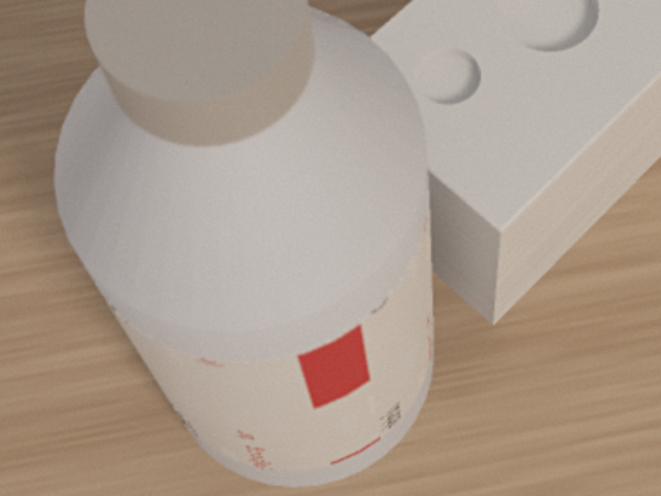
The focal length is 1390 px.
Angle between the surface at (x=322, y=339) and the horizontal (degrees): 89°
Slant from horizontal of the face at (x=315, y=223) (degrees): 59°
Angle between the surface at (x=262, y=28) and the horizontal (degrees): 0°
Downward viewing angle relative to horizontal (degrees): 67°
